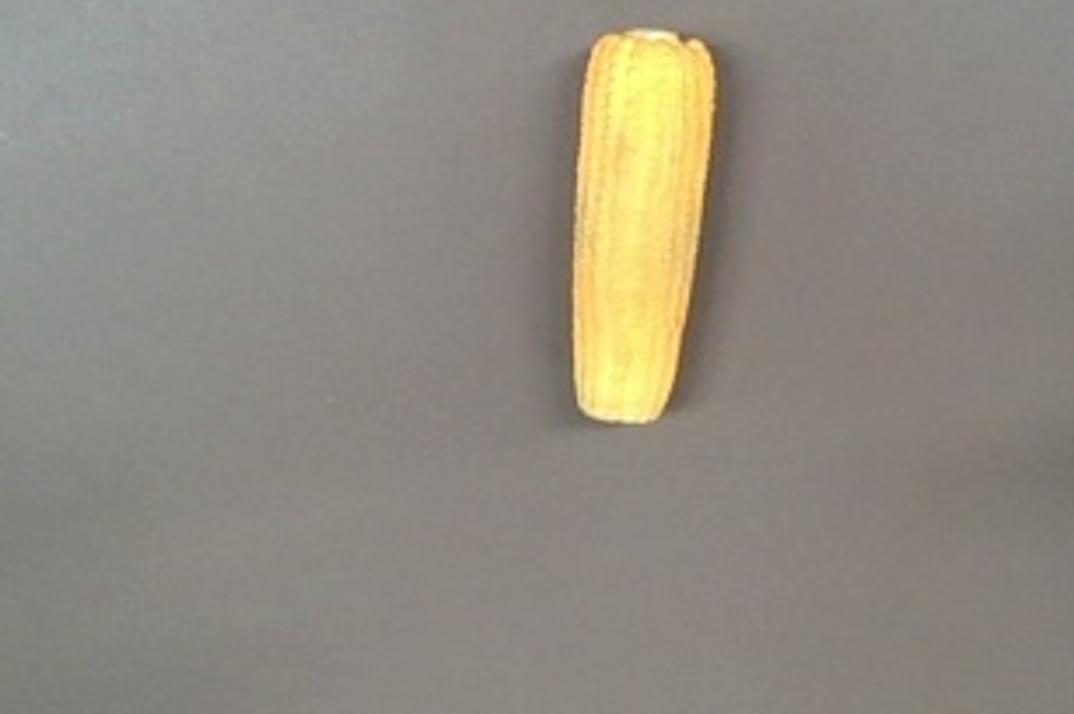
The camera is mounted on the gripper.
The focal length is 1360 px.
Based on the photo, the length of the corn is estimated at 155 millimetres.
From the image, the width of the corn is estimated at 49 millimetres.
The depth of the corn is 522 millimetres.
